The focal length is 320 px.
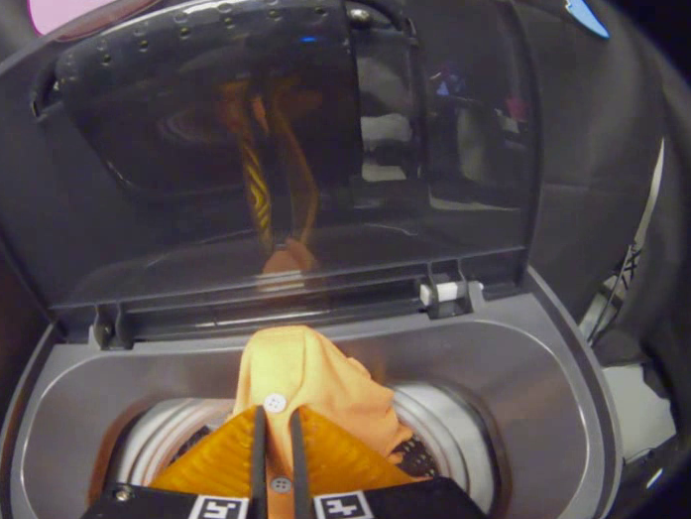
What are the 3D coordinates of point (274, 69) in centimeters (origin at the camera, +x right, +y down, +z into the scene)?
(-2.6, -9.7, 11.8)

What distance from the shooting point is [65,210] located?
0.138 metres

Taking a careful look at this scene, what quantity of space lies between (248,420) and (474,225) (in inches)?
6.71

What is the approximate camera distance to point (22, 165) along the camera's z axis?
11.0 cm

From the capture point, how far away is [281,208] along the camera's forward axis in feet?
0.544

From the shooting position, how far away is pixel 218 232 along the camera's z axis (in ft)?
0.555

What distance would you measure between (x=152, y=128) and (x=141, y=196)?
0.147ft

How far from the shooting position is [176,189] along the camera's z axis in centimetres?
14.7

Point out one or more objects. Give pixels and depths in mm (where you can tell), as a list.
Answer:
- open washer (532, 407): 140 mm
- drum (443, 427)
- orange shirt (314, 377)

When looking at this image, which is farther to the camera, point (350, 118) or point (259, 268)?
point (259, 268)

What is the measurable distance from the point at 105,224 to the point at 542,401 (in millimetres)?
275

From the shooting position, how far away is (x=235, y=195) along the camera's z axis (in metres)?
0.157

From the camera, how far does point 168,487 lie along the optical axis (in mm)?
62

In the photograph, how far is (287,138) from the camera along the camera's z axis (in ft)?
0.466

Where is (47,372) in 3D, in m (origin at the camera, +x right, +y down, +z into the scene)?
(-0.200, 0.088, 0.138)

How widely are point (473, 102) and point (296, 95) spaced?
89 mm

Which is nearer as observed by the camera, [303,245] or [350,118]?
[350,118]

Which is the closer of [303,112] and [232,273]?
[303,112]
